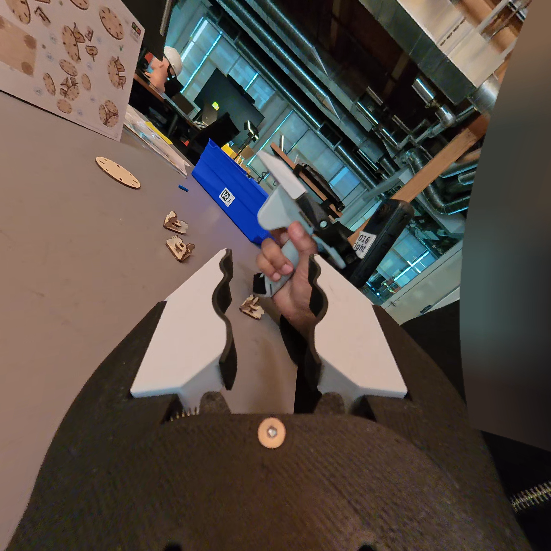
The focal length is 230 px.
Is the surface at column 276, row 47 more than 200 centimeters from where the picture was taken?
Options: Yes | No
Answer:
Yes
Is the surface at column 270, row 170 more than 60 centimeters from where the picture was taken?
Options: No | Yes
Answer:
No
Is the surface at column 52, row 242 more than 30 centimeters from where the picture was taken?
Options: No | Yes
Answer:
No
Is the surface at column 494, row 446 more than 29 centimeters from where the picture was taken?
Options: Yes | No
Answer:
No
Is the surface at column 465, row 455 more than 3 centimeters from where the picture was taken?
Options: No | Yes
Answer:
Yes
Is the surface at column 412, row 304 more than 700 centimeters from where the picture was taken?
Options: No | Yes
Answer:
No
